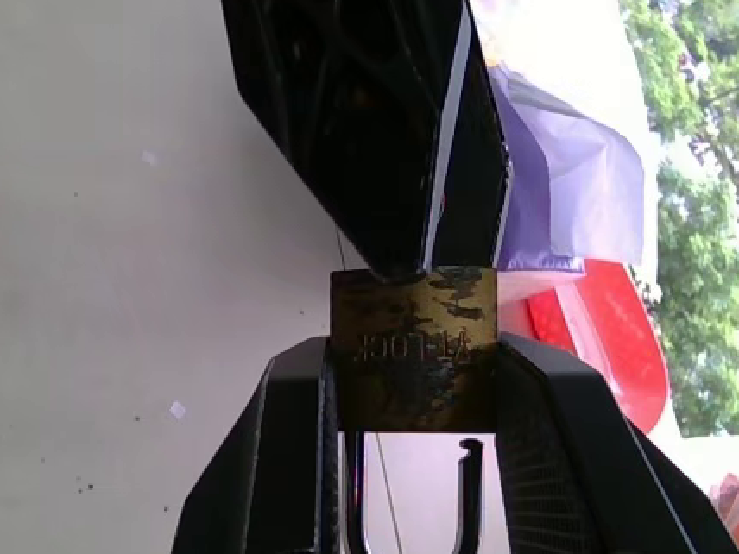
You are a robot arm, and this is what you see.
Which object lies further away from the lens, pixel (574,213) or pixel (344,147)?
Pixel (574,213).
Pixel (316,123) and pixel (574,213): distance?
10 in.
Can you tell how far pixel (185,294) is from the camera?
10 in.
